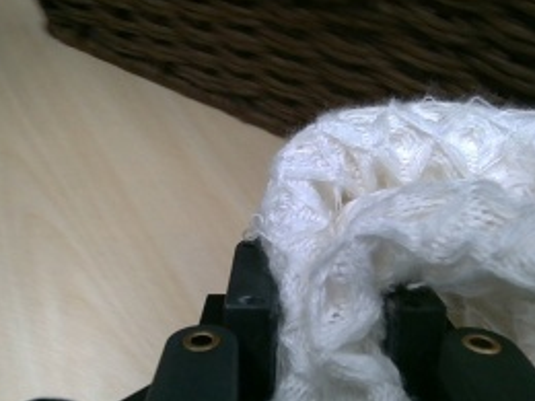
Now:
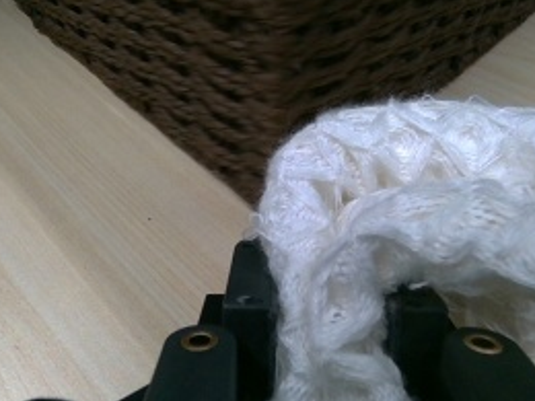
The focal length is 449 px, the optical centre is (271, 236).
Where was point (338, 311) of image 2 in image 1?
moved
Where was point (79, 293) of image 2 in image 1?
hidden
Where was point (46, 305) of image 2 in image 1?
hidden
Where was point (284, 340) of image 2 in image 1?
moved
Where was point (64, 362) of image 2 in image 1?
out of view
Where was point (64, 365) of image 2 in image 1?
out of view
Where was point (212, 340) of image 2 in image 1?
on the gripper
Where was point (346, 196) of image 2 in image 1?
moved
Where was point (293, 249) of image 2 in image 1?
moved
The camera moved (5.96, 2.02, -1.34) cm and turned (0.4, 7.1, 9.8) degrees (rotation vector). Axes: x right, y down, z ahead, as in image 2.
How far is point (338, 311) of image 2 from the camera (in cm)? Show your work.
Match in image 1: it moved, so can't triangulate
Estimated depth ≈ 7.7 cm
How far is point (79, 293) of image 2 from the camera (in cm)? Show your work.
Match in image 1: hidden, so can't triangulate
Estimated depth ≈ 16.2 cm
